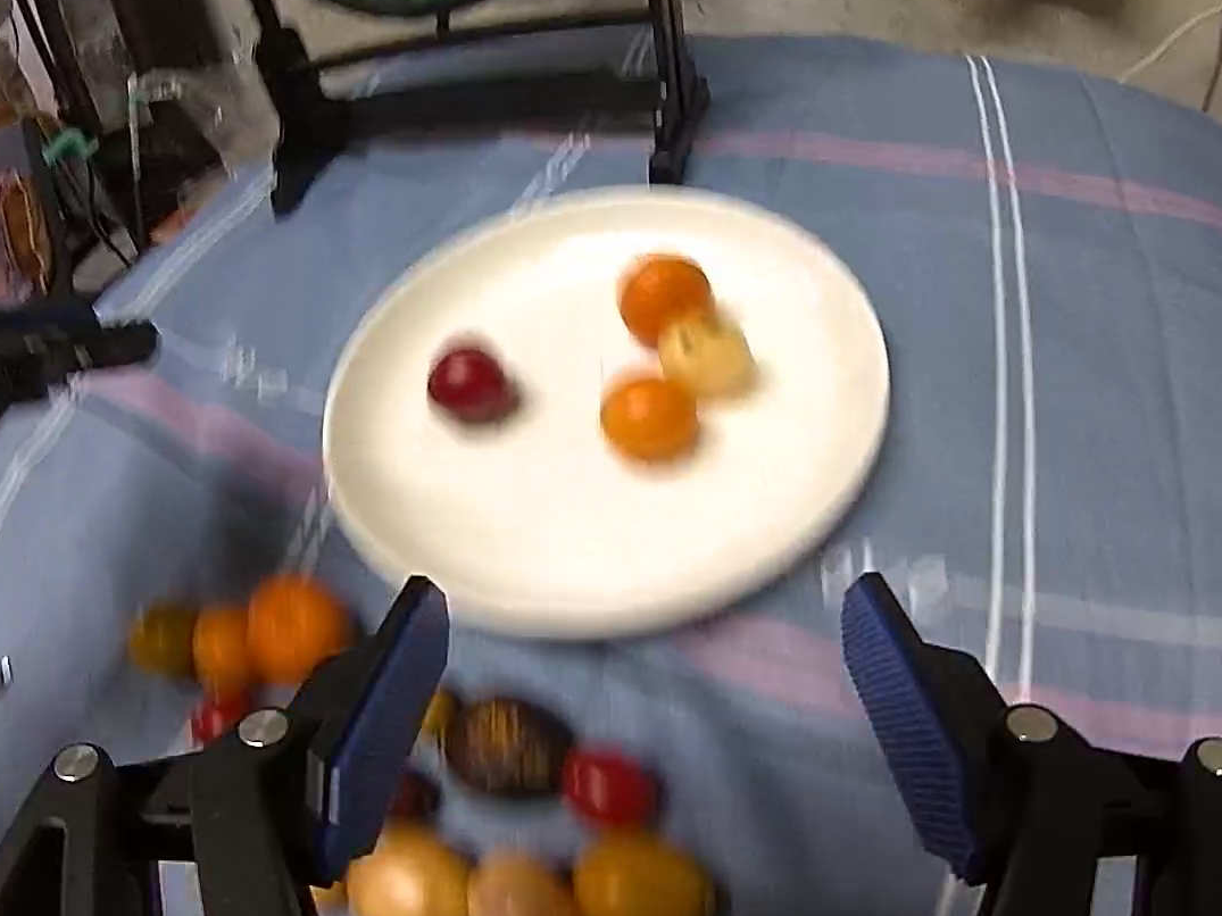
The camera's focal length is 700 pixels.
Q: When the wrist drifts left in the image from above the small red fruit seen at 465,385, is it going toward or away from the small orange fruit seen at 661,288?
A: away from
Q: If a grayscale depth render shows close things white and distant things black, which would be blacker, the small red fruit seen at 465,385 or the small round olive-yellow fruit seen at 408,893?
A: the small red fruit
Q: To make space for a caption beside the small orange fruit seen at 661,288, away from the small red fruit seen at 465,385, should the image be padded on the right or left edge?
A: right
Q: Should the photographer's focus distance for the small red fruit seen at 465,385 be set nearer or farther compared with that for the small round olive-yellow fruit seen at 408,893?
A: farther
